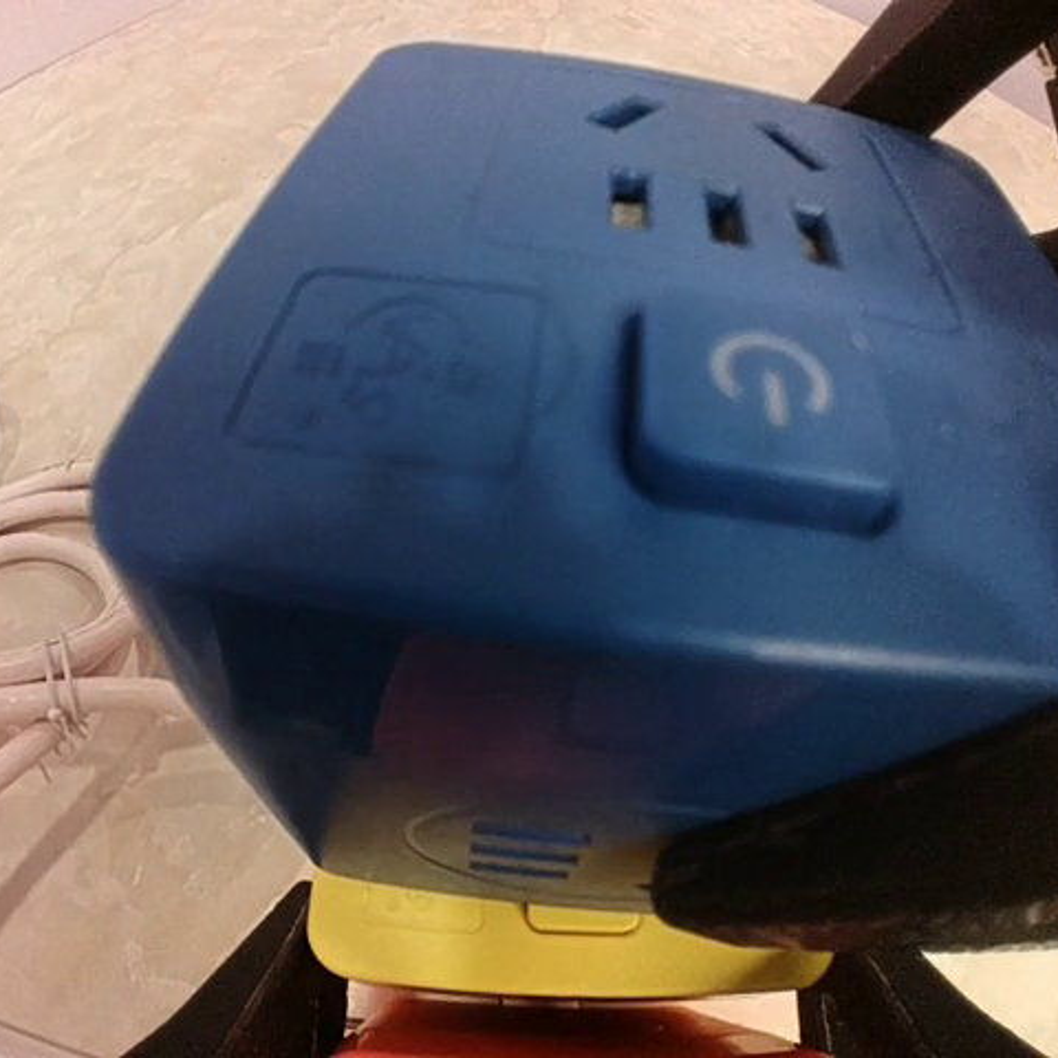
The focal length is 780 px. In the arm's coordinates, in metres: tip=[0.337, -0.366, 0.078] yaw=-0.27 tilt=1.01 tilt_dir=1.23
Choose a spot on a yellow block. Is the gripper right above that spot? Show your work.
Yellow block: at (380, 935)
Where the gripper would land: (564, 916)
Gap right in the picture ~ -0.022 m
Gap up in the picture ~ -0.004 m
Picture right, in the arm's axes = (cos(yaw), sin(yaw)) = (cos(-0.27), sin(-0.27)) = (0.964, -0.267)
Picture up, in the arm's axes = (-sin(yaw), cos(yaw)) = (0.267, 0.964)
Move = gap right * picture right + gap up * picture up = -0.022 * (0.964, -0.267) + (-0.004) * (0.267, 0.964) = (-0.022, 0.002) m
New position = tip + move = (0.337, -0.366) + (-0.022, 0.002) = (0.315, -0.364) m
Length of the move = sqrt((-0.022)**2 + 0.002**2) = 0.022 m
Lined up (within 0.02 m)? 0.022 >= 0.02, so no
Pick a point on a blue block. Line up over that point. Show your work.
Blue block: at (633, 457)
Where the gripper would land: (564, 916)
Gap right in the picture ~ -0.006 m (as if seen from straight overhead; perspective puts the point's pixel right of the landing spot)
Gap up in the picture ~ 0.015 m
Picture right, in the arm's axes = (cos(yaw), sin(yaw)) = (cos(-0.27), sin(-0.27)) = (0.964, -0.267)
Picture up, in the arm's axes = (-sin(yaw), cos(yaw)) = (0.267, 0.964)
Move = gap right * picture right + gap up * picture up = -0.006 * (0.964, -0.267) + 0.015 * (0.267, 0.964) = (-0.002, 0.016) m
New position = tip + move = (0.337, -0.366) + (-0.002, 0.016) = (0.335, -0.350) m
Length of the move = sqrt((-0.002)**2 + 0.016**2) = 0.016 m
Already lined up (within 0.02 m)? 0.016 < 0.02, so yes
